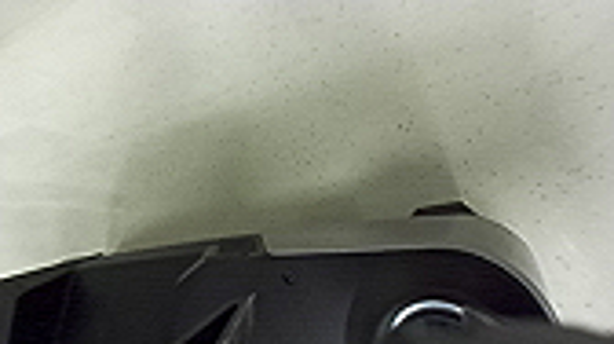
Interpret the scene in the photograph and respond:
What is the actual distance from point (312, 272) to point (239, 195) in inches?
14.82

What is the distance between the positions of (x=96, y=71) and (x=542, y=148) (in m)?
0.85

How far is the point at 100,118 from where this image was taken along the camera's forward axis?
70.5 centimetres

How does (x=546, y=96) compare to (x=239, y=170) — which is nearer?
(x=546, y=96)

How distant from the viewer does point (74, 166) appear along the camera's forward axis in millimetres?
713

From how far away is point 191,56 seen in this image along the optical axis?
637 millimetres

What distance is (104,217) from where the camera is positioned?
65.8 centimetres

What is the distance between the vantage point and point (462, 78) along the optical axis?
45.4 centimetres

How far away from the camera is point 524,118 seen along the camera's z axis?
418 millimetres

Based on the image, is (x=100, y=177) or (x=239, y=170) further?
(x=100, y=177)

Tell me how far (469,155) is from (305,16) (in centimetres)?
34.7

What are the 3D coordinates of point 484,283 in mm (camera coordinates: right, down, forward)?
(87, 55, 161)

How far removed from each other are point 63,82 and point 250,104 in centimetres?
51.7

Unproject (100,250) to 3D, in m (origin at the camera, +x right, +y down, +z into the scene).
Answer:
(-0.403, 0.155, 0.647)

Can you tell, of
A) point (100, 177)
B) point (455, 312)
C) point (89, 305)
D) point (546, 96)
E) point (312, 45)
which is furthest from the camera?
point (100, 177)

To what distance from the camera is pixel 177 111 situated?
0.63 m

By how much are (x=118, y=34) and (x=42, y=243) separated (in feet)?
1.59

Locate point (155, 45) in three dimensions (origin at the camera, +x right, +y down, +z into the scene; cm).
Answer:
(-31.0, -25.9, 67.7)

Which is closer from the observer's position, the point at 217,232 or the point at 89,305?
the point at 89,305

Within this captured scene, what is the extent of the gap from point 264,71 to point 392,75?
0.22 m

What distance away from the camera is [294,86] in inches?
21.53

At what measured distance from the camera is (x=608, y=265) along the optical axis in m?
0.36

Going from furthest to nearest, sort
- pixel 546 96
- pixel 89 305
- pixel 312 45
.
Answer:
1. pixel 312 45
2. pixel 546 96
3. pixel 89 305
